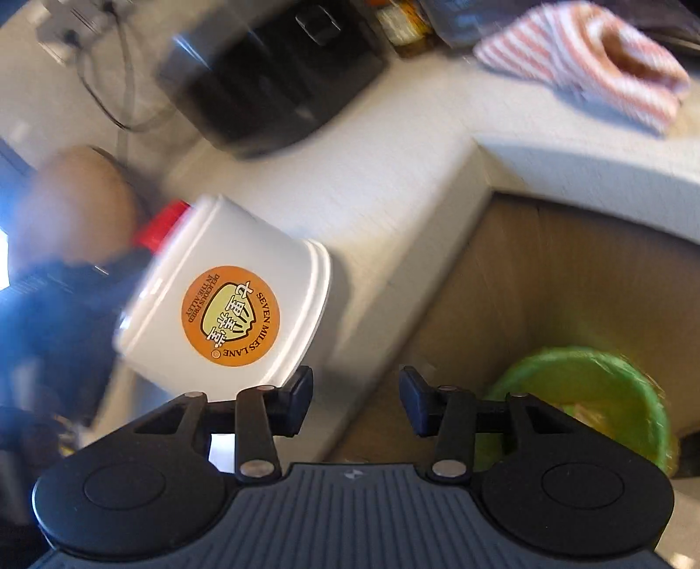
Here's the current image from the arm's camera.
Q: How far away does the green bag at (613, 394) sit from the point where this was shot? (in mm) Answer in a sentence.
A: I'd estimate 354 millimetres.
Q: How far apart are the spot at pixel (393, 121) and the green bag at (613, 394) in real space, point to point? (in mm) Tell me briefly.
A: Roughly 471 millimetres in a straight line.
Q: the spot at pixel (541, 316) further from lens than the spot at pixel (538, 248)
A: yes
Q: The spot at pixel (347, 267) vs the spot at pixel (393, 121), which is nearer the lens? Tell me briefly.
A: Looks like the spot at pixel (347, 267).
Q: Who is nearer to the camera, the spot at pixel (455, 546) or the spot at pixel (200, 143)? Answer in a sentence.
A: The spot at pixel (455, 546) is in front.
Q: What's the z-distance of the spot at pixel (332, 196) from the camera? (in mm) Answer in a sentence.
A: It's roughly 278 millimetres from the lens.
Q: how far away is the spot at pixel (541, 316) from the spot at pixel (347, 267)
(in mm) Tell me briefly.
A: ~293 millimetres
Q: Give an estimate of the distance between the spot at pixel (332, 196) and the spot at pixel (200, 143). (in mm) Tell me briefly.
A: Estimated: 489 millimetres.
